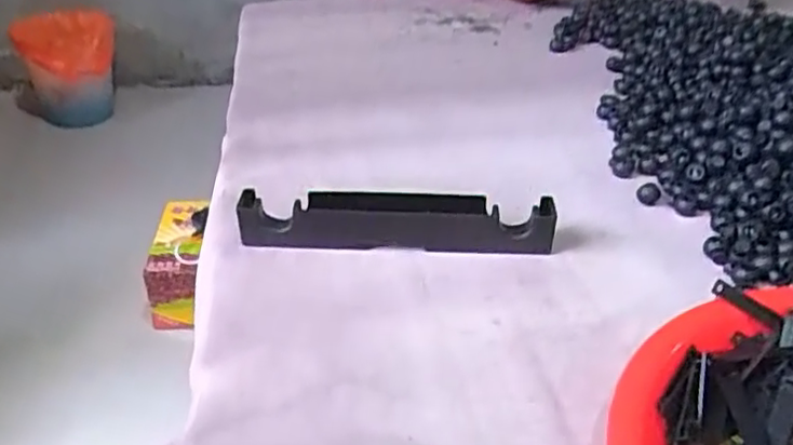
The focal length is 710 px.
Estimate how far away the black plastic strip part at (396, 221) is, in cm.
45.2
